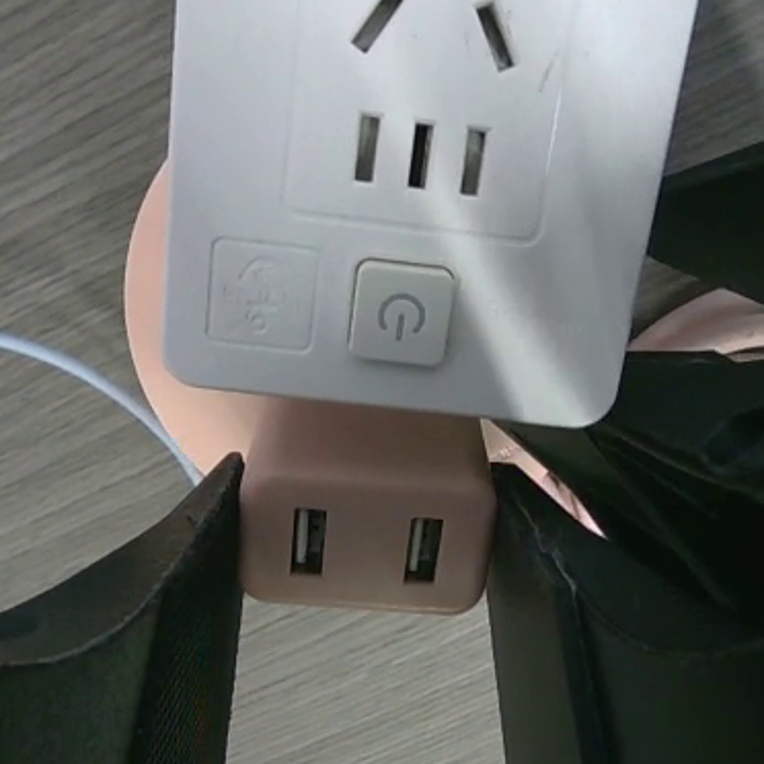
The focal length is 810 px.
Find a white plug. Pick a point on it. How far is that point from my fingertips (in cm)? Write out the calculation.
Where the fingertips would meet: pixel (376, 475), depth ≈ 14.9 cm
White plug: pixel (426, 93), depth ≈ 9.3 cm
Forward = object depth − fingertip depth = 9.3 − 14.9 = -5.6 cm
Right of the fingertips ≈ 0.7 cm
Down from the fingertips ≈ -5.1 cm
Distance = √(forward² + right² + down²) = √((-5.6)² + 0.7² + (-5.1)²) = 7.6 cm
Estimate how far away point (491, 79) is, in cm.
9.2
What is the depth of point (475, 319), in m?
0.100
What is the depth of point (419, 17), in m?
0.090
